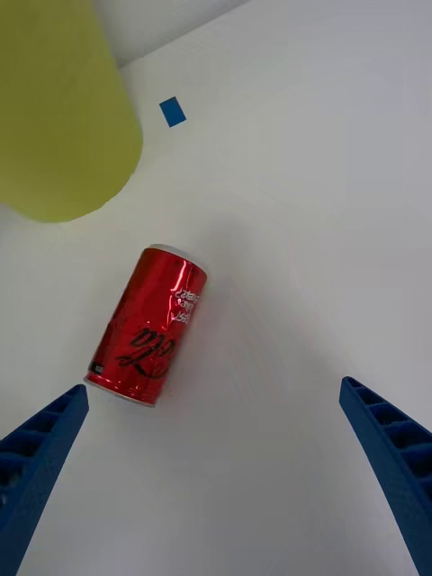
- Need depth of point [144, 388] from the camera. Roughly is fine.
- Around 0.22 m
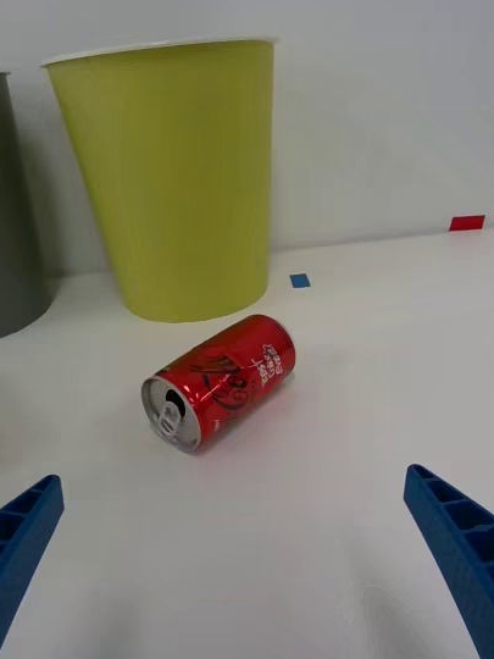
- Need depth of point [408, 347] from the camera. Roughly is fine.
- Around 0.39 m
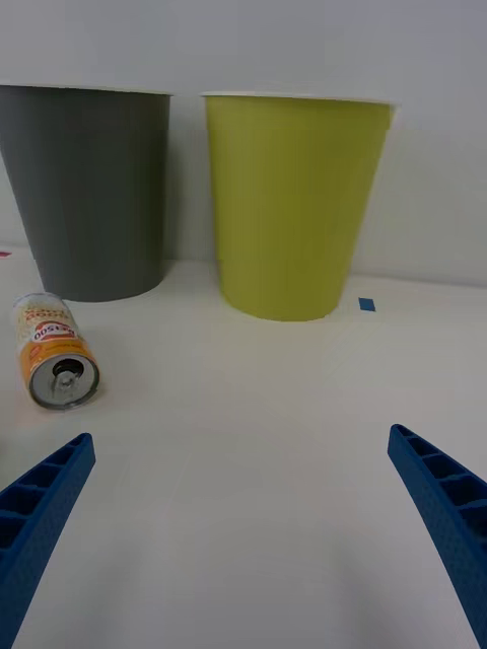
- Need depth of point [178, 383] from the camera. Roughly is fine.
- Around 0.35 m
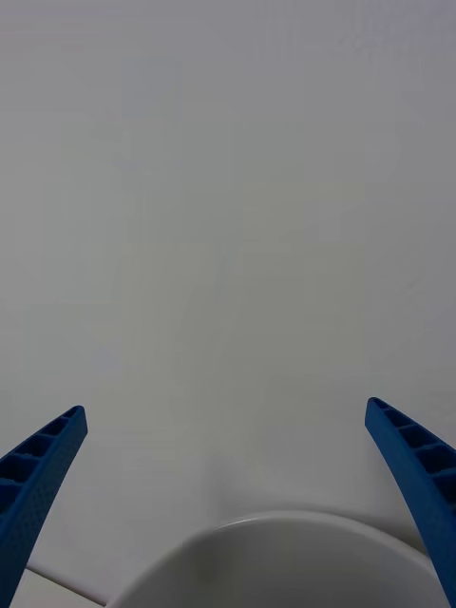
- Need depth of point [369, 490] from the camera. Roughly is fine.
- Around 0.19 m
